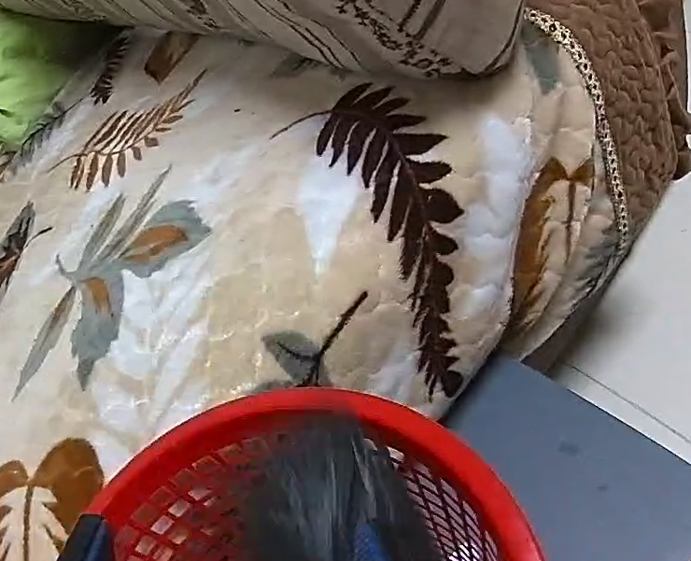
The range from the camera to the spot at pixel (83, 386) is 28.3 cm.
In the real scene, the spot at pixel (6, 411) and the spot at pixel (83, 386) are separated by 6.6 cm, point to point.
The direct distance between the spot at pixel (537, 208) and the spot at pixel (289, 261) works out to 15.8 cm.
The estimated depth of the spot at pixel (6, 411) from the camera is 29.6 cm.
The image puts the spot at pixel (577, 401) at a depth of 35.2 cm.
